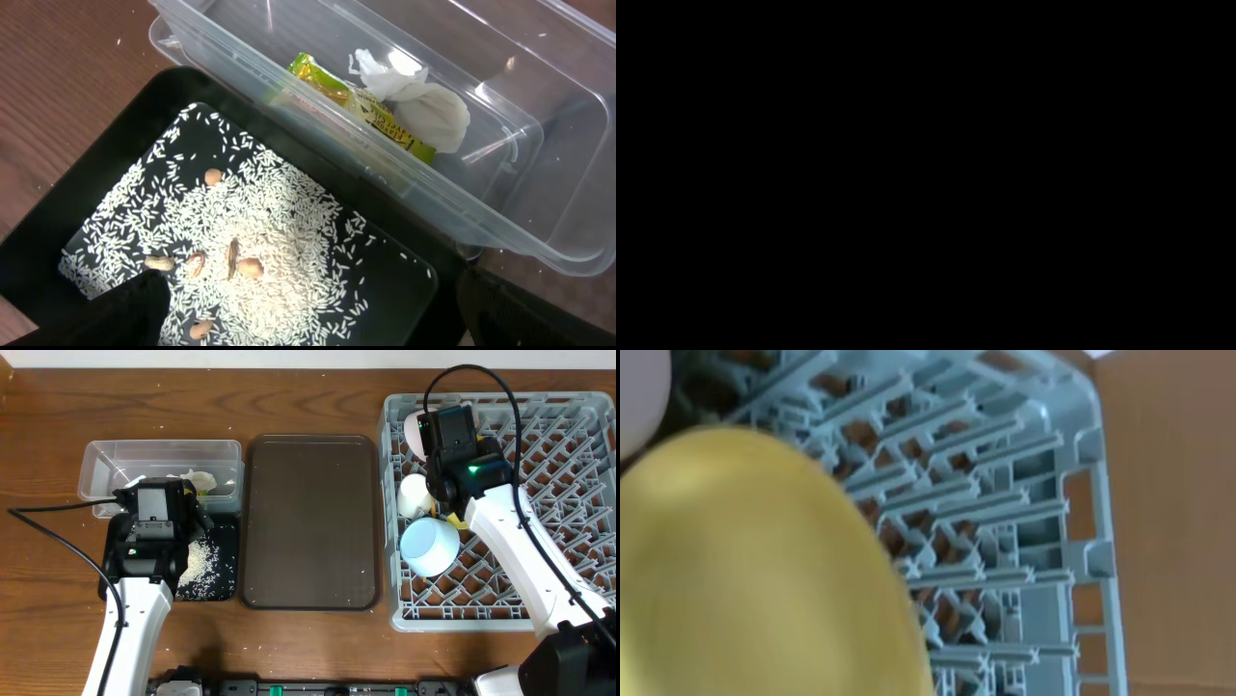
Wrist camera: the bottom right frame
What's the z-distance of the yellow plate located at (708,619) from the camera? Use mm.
180 mm
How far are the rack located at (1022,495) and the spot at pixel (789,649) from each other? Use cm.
27.3 cm
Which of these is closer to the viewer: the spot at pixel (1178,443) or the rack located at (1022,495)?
The rack located at (1022,495)
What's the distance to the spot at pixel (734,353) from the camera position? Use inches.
11.5 in
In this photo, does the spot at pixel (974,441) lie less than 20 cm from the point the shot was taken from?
No
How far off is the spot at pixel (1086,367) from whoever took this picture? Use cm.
67.3 cm
